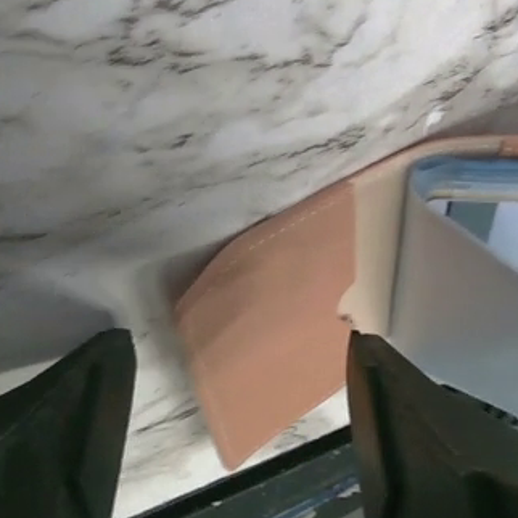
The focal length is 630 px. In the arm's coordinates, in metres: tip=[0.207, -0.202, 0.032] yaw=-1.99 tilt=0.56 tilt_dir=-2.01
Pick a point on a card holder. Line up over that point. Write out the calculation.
Card holder: pixel (267, 316)
Going straight down, the gripper lands at: (206, 300)
Error right in the picture ≈ 0.018 m
Error up in the picture ≈ -0.017 m
Picture right, in the arm's axes = (cos(yaw), sin(yaw)) = (cos(-1.99), sin(-1.99)) = (-0.407, -0.913)
Picture up, in the arm's axes = (-sin(yaw), cos(yaw)) = (0.913, -0.407)
Move = error right · picture right + error up · picture up = 0.018 · (-0.407, -0.913) + (-0.017) · (0.913, -0.407) = (-0.023, -0.010) m
Target = tip + move = (0.207, -0.202) + (-0.023, -0.010) = (0.184, -0.212) m
Distance to move = √((-0.023)² + (-0.010)²) = 0.025 m
Lined up to begin with (within 0.02 m)? 0.025 ≥ 0.02, so no
